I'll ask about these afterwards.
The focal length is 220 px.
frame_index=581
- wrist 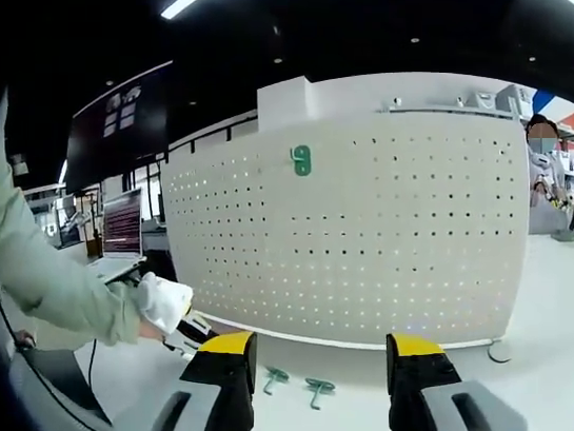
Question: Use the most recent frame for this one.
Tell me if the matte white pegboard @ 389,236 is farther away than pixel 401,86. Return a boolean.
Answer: False

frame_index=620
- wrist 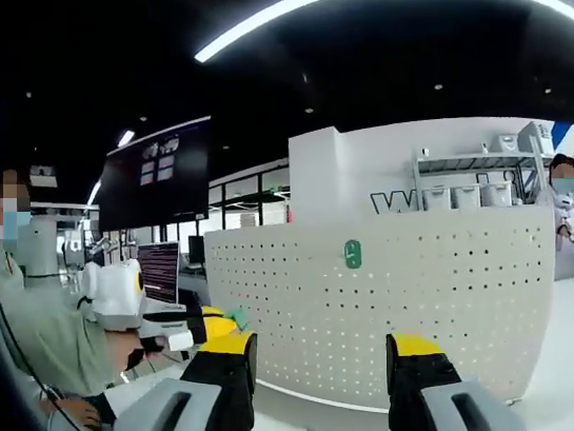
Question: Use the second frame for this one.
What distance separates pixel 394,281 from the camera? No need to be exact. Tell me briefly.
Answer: It's about 11 inches away.

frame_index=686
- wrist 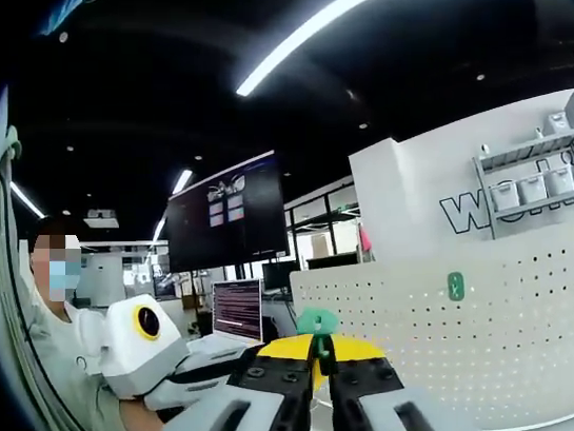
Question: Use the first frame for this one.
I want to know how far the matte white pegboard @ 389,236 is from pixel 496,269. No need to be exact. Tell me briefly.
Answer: approx 7 inches

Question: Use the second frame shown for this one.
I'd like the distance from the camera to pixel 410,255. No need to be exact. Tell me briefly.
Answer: Roughly 11 inches from the viewpoint.

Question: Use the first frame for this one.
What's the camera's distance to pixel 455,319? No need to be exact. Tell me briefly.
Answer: Somewhere near 10 inches.

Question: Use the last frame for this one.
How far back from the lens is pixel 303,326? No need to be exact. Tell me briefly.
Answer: 5 inches or so.

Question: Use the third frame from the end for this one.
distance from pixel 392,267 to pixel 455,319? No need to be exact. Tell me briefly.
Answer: It comes to 6 inches.

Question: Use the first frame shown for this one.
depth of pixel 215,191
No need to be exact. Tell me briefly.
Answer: It's 16 inches away.

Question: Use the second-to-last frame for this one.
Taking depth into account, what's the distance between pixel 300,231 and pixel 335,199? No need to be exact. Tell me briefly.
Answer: 95 inches or so.

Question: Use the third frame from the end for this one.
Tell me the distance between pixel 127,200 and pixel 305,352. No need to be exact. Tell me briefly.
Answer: I'd say 31 inches.

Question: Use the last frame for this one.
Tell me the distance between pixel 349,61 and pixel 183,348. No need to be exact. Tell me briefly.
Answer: About 96 inches, straight-line.

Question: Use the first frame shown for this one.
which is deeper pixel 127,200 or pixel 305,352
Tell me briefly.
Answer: The farther one is pixel 127,200.

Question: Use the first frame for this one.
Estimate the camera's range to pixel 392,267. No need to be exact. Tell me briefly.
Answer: About 11 inches.

